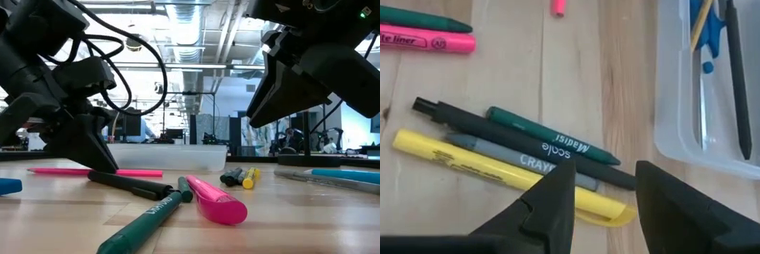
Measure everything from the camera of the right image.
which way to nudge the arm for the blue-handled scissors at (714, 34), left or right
That's right.
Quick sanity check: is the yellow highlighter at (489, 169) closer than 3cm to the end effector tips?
No
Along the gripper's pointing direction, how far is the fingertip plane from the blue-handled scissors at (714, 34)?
I'd say 19cm.
